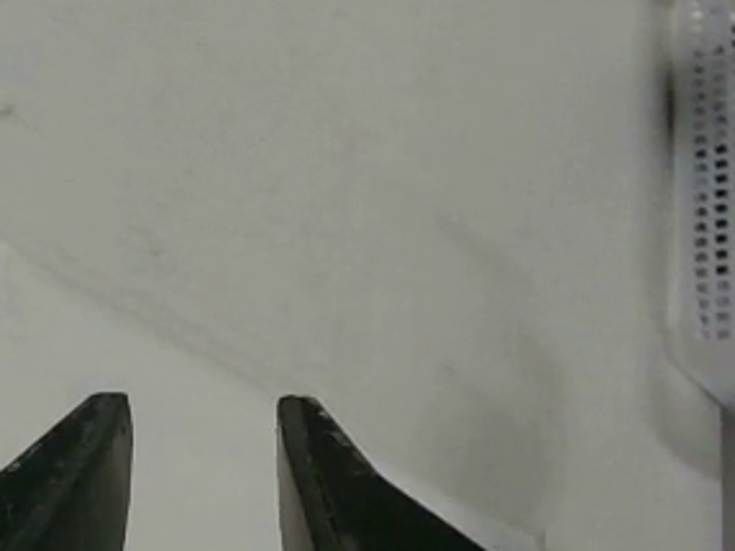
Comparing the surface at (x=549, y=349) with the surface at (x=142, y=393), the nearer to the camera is the surface at (x=142, y=393).
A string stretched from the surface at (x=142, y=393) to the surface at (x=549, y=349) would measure 28.6 cm.
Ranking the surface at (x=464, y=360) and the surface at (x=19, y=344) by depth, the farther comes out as the surface at (x=464, y=360).
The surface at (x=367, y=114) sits 35.1 cm from the camera.
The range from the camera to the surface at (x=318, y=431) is 12.4 cm.
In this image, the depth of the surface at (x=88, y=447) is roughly 11.8 cm.
